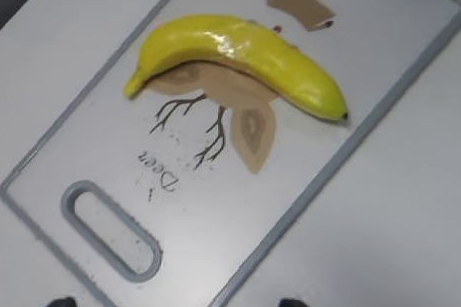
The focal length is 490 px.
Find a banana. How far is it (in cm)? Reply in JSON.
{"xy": [231, 41], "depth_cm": 37.5}
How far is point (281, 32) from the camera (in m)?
0.401
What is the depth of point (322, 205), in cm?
37.0
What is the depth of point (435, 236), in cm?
34.5
